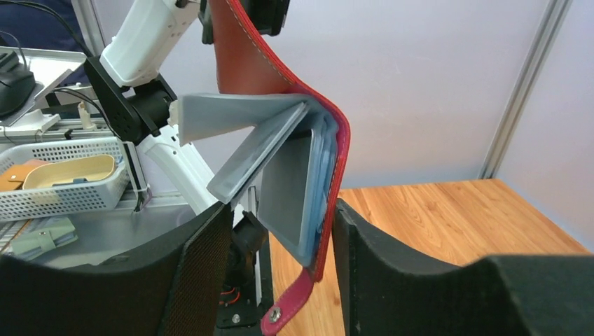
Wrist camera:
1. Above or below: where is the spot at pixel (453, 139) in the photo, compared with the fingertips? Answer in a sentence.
The spot at pixel (453, 139) appears above the fingertips in the photo.
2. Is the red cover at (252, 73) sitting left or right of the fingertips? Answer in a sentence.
Horizontally, the red cover is offset from the gripper to the left.
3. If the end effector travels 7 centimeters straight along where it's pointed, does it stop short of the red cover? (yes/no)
no
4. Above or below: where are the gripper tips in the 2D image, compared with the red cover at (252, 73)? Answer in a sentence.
The gripper tips appear below the red cover at (252, 73) in the 2D image.
